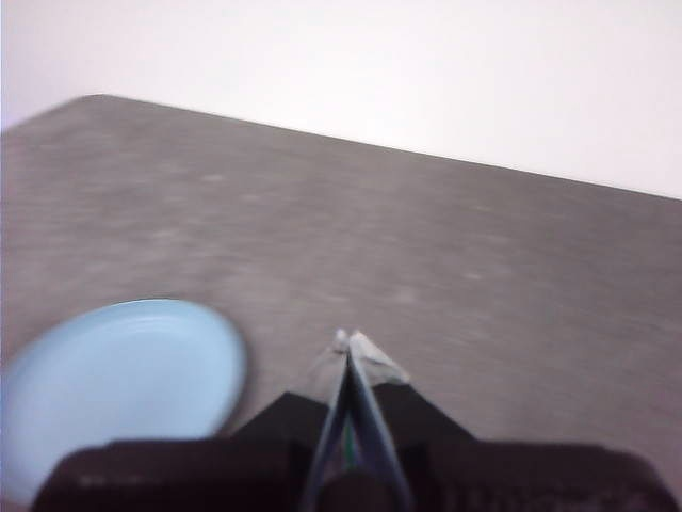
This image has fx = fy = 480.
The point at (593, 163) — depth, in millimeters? 718 millimeters.
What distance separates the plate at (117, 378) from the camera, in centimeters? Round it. 43 centimeters.
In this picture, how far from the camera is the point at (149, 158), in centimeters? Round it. 77 centimeters.
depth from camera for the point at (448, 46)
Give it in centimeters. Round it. 69 centimeters.
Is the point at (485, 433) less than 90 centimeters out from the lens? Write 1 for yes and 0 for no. 1
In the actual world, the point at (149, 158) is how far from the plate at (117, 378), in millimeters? 442 millimeters.
